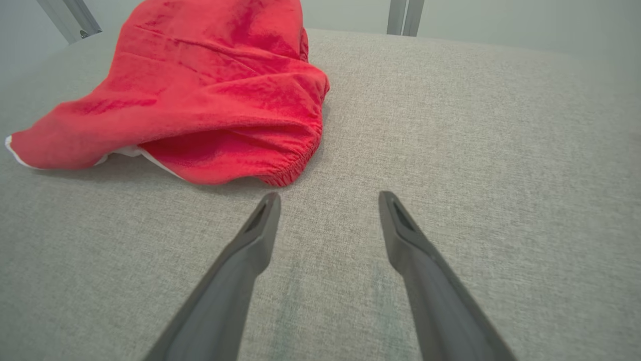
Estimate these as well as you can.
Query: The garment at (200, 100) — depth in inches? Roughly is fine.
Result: 6 in.
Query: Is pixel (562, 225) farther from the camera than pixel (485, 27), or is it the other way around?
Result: Pixel (485, 27).
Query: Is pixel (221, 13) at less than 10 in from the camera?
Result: Yes.
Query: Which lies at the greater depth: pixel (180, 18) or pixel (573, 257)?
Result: Pixel (180, 18).
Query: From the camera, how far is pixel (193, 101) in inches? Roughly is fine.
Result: 6 in.
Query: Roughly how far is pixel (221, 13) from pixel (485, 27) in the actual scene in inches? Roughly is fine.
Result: 25 in.
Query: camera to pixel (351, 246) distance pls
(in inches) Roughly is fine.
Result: 6 in.
